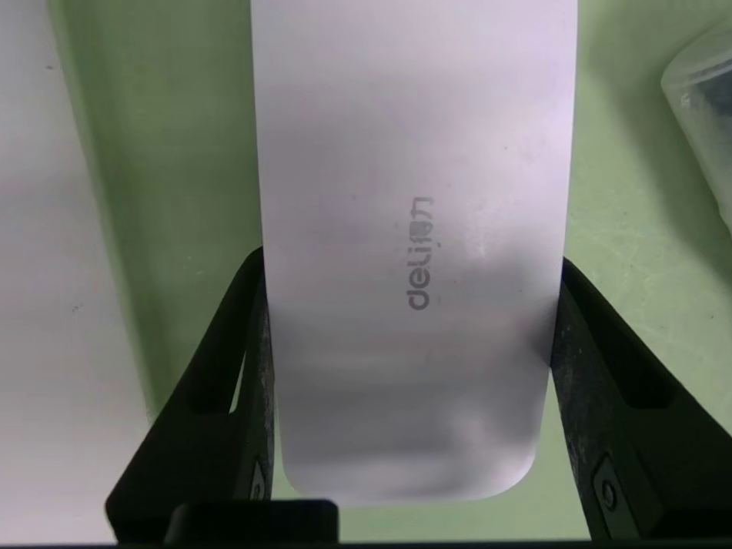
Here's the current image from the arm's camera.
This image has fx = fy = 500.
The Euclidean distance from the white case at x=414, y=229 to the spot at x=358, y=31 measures four centimetres.
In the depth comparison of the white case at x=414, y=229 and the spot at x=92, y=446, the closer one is the white case at x=414, y=229.
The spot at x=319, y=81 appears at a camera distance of ten centimetres.
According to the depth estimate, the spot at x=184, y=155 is twelve centimetres from the camera.
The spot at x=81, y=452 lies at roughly fifteen centimetres from the camera.
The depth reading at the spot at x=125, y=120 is twelve centimetres.
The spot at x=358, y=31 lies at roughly ten centimetres from the camera.
